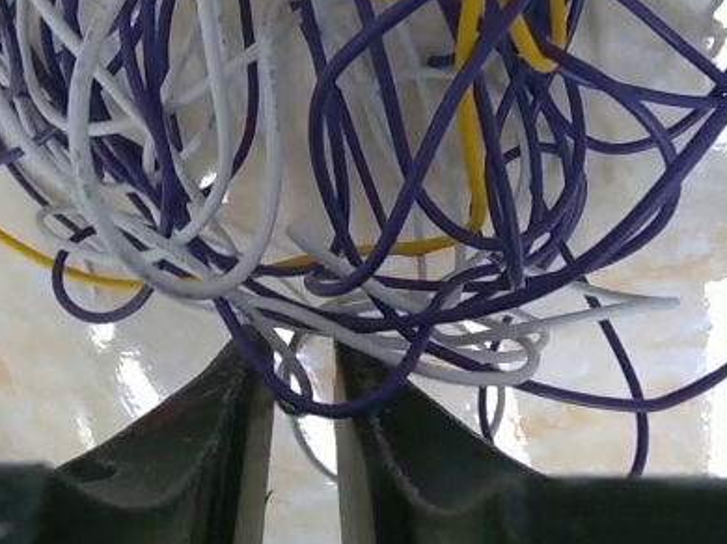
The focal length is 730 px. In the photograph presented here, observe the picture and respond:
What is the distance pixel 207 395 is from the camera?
0.099 meters

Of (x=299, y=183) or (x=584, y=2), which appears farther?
(x=299, y=183)

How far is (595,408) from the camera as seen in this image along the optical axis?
18.2 centimetres

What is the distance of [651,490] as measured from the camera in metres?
0.035

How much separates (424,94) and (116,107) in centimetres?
5.5

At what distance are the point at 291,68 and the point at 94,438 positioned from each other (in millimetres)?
156

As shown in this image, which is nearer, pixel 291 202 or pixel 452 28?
pixel 452 28

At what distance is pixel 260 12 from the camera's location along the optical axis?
0.125 metres

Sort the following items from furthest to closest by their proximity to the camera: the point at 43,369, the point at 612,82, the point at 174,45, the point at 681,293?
1. the point at 43,369
2. the point at 681,293
3. the point at 174,45
4. the point at 612,82

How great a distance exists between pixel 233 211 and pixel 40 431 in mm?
129

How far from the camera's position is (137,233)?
0.380ft

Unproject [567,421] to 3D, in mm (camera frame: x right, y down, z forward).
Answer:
(50, 37, 187)

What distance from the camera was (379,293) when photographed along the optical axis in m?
0.114

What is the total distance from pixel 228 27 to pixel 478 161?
0.055 m

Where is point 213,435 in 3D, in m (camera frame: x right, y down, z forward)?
(-0.017, 0.019, 0.084)

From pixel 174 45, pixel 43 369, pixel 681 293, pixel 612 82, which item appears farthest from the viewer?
pixel 43 369

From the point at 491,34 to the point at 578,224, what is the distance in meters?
0.070

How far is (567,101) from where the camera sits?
129 millimetres

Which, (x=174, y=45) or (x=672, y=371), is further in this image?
(x=672, y=371)

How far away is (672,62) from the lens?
4.86 inches

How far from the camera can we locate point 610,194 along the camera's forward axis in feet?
0.466

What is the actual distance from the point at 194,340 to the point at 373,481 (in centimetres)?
12.9

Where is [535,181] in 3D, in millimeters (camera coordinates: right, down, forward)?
(30, -16, 130)
